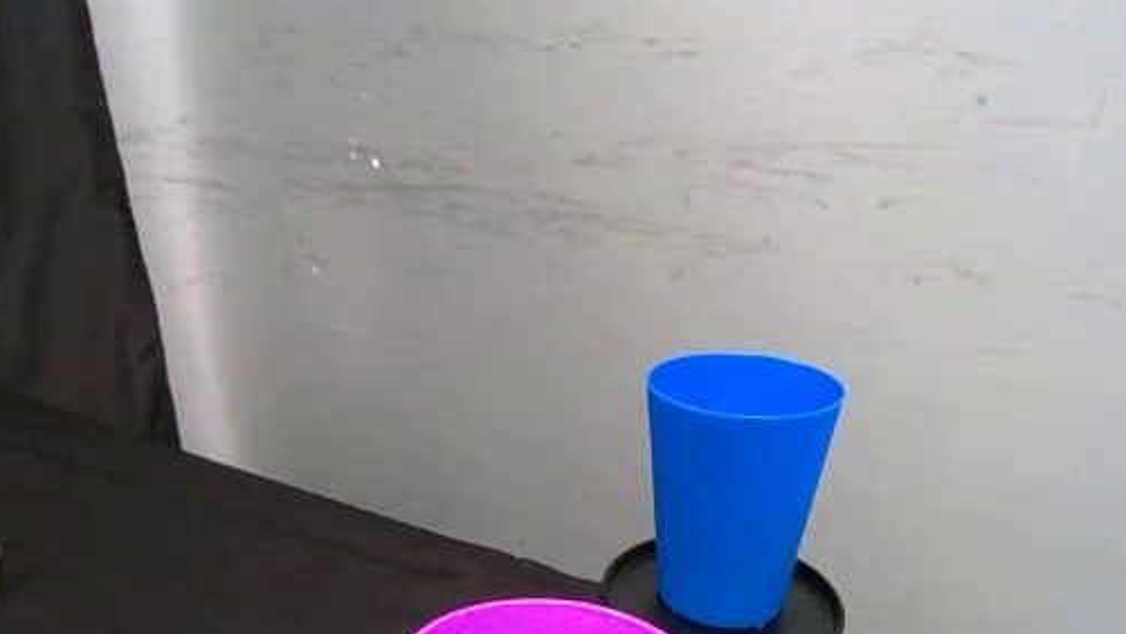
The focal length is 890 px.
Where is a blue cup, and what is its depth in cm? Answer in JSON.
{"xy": [740, 423], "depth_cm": 26.5}
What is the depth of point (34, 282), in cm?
88.1
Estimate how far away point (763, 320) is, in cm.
70.0
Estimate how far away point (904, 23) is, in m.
0.583
